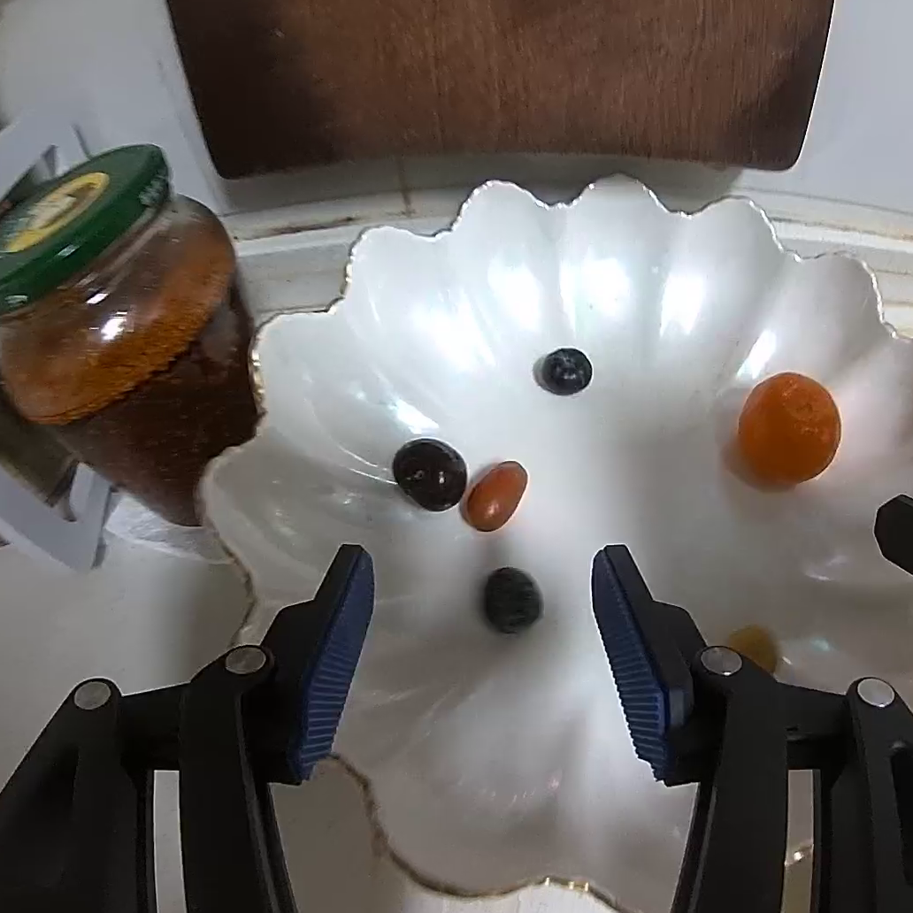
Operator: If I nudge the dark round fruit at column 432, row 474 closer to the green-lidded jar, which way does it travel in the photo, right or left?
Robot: Left
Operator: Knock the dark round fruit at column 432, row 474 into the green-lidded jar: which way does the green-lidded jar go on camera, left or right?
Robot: Left
